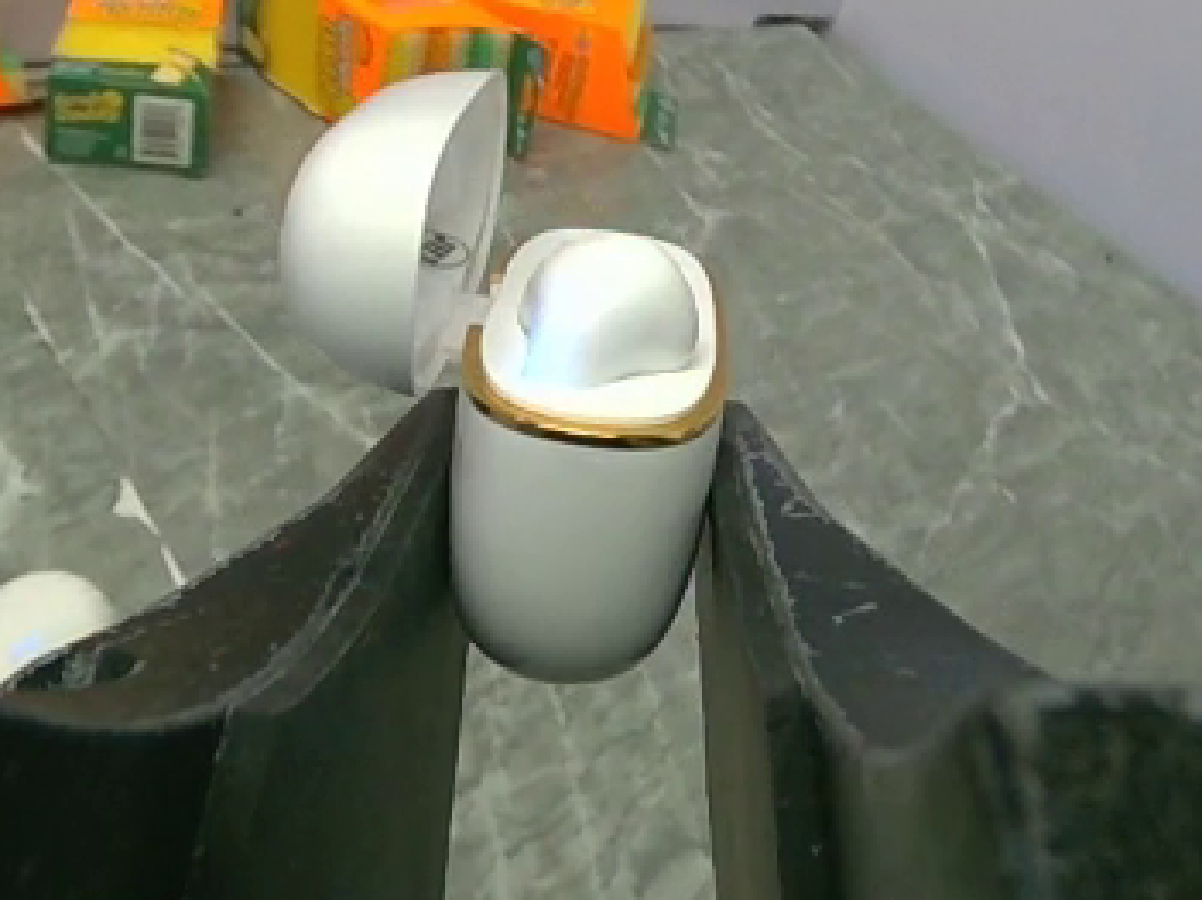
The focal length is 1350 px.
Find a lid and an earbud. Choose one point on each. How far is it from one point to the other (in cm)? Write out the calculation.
Lid: at (392, 207), depth ≈ 12.7 cm
Earbud: at (604, 313), depth ≈ 11.1 cm
Offset across the image ≈ 2.3 cm
Depth offset = 12.7 − 11.1 = 1.6 cm
Total distance = √(offset across the image² + depth offset²) = √(2.3² + 1.6²) = 2.8 cm
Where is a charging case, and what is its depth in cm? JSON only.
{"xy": [580, 480], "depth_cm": 10.6}
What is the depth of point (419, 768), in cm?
10.3
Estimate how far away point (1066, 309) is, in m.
0.750
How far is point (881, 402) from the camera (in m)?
0.635
